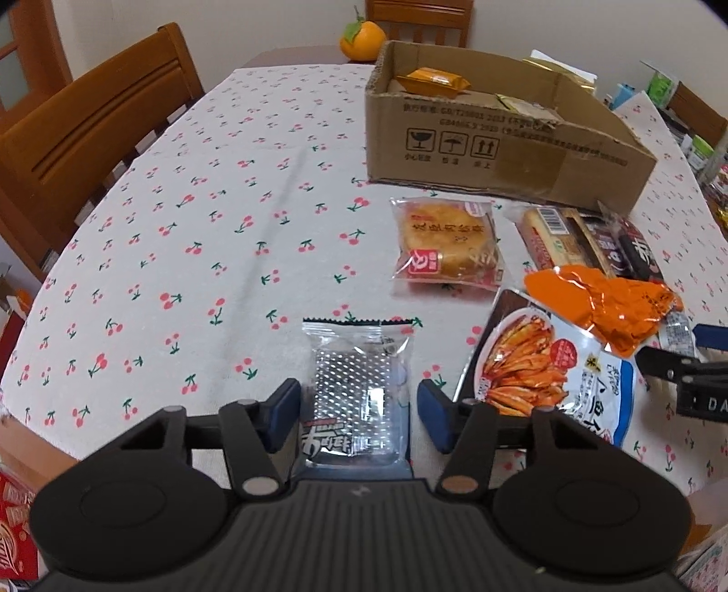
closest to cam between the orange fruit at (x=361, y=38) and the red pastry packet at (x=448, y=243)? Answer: Comparing the orange fruit at (x=361, y=38) with the red pastry packet at (x=448, y=243), the nearer to the camera is the red pastry packet.
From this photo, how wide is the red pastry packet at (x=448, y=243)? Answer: The red pastry packet at (x=448, y=243) has a width of 5.9 cm.
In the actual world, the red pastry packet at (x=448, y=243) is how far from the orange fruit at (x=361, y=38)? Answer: As the crow flies, the red pastry packet at (x=448, y=243) to the orange fruit at (x=361, y=38) is 46.2 cm.
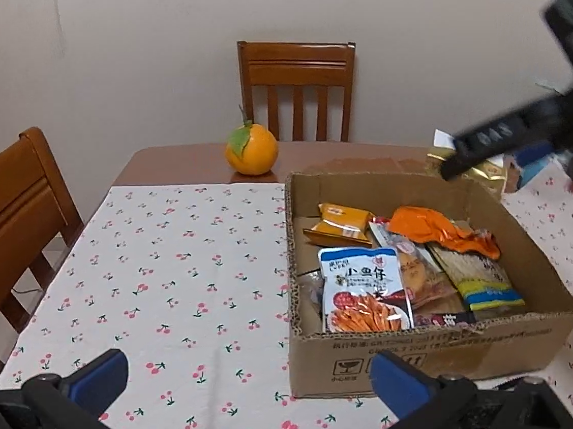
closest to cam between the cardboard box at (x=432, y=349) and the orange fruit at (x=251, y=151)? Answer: Comparing the cardboard box at (x=432, y=349) with the orange fruit at (x=251, y=151), the nearer to the camera is the cardboard box.
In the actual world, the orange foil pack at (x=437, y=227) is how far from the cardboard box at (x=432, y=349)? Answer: As the crow flies, the orange foil pack at (x=437, y=227) to the cardboard box at (x=432, y=349) is 18.6 cm.
